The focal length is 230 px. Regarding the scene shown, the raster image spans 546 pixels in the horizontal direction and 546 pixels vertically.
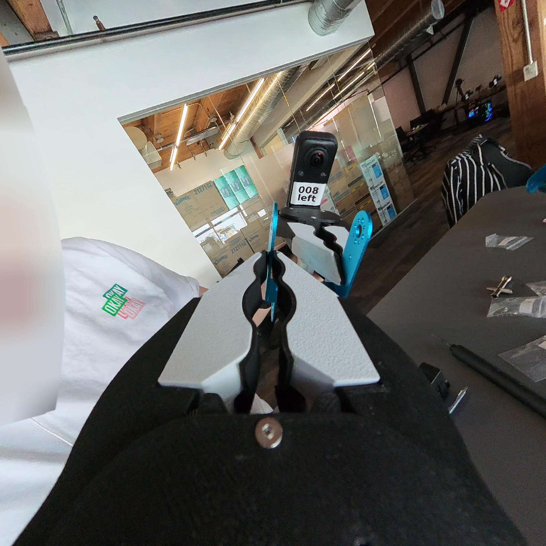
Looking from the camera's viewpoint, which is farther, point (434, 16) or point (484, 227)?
point (434, 16)

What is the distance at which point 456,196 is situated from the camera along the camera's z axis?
51.33 inches

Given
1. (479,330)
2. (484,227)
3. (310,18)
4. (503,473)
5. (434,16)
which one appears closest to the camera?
(503,473)

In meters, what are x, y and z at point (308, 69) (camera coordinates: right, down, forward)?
(0.560, -3.191, 3.597)

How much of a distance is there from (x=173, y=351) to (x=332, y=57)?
460.5 centimetres

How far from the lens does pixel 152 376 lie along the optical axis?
0.215ft

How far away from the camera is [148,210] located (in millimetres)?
2013

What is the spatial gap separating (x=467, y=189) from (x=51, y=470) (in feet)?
5.880

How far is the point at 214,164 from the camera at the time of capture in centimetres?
445.2

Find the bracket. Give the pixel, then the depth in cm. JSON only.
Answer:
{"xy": [356, 251], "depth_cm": 14.7}

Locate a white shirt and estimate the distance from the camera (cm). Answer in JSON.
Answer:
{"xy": [118, 295], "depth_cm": 34.3}

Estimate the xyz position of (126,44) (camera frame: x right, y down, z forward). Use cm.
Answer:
(-119.4, -186.0, 186.2)

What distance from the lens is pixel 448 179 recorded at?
1.307 metres

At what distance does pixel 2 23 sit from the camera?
5.076 feet

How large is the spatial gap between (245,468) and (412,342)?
1.183ft

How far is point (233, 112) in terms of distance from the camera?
4.232 m

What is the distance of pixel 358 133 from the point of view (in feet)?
10.501

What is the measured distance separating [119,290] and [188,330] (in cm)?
33.7

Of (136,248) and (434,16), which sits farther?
(434,16)

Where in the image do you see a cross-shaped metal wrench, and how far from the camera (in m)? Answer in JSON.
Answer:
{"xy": [502, 285], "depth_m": 0.333}
